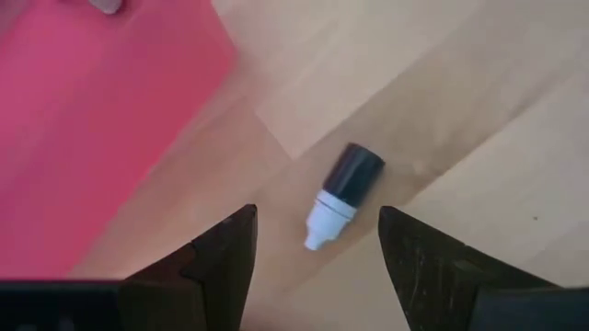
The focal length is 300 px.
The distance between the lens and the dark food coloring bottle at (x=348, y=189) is 13cm.
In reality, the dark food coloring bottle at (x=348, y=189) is 2cm wide.
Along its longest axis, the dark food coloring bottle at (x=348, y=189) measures 5cm.
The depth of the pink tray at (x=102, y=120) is 19cm.
